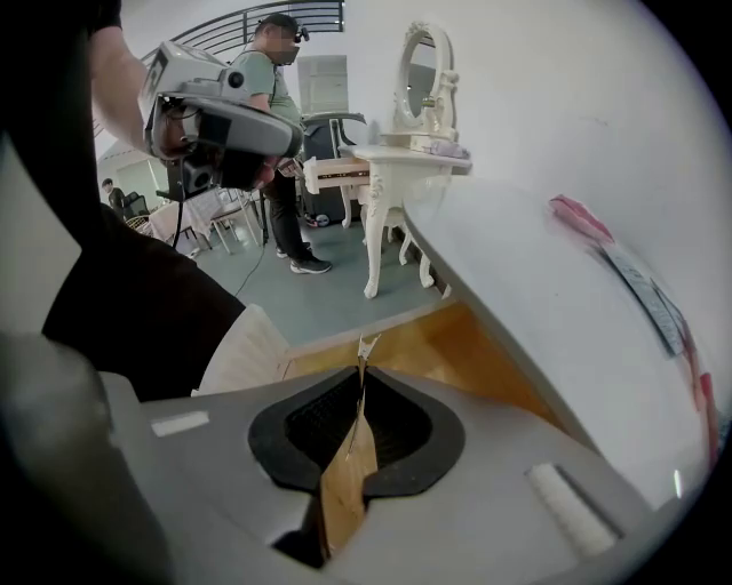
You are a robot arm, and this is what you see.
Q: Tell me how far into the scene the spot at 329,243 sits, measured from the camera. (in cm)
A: 159.2 cm
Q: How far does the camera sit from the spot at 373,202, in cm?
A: 67.7 cm
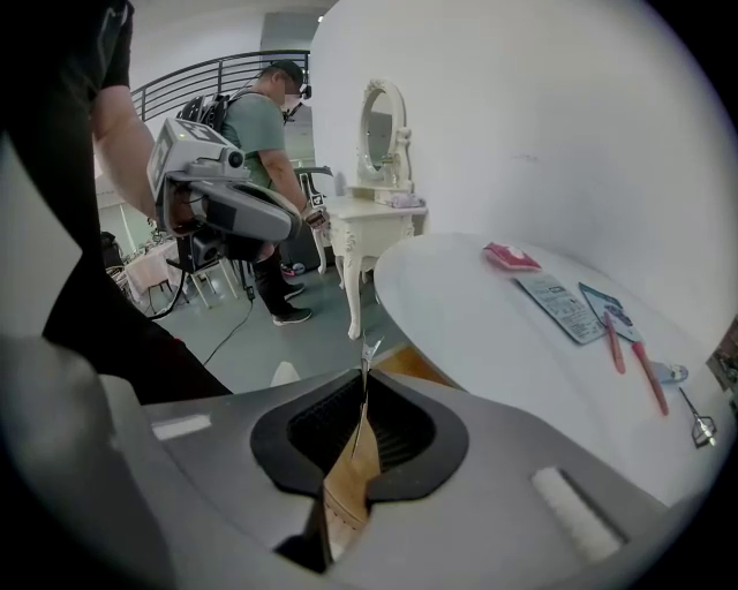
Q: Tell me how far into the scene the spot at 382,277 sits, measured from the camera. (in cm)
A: 27.0 cm
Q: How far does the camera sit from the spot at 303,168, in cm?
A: 149.1 cm
